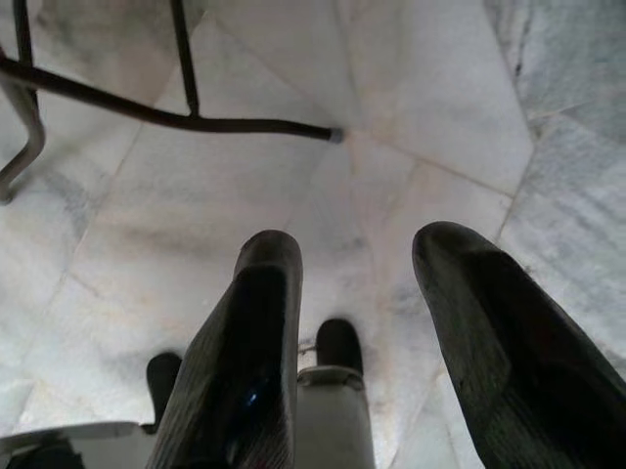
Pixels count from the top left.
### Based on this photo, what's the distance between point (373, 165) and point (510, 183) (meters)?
roughly 0.220 m

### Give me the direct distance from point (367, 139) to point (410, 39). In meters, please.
roughly 0.192 m

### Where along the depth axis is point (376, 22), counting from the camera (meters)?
roughly 0.680 m

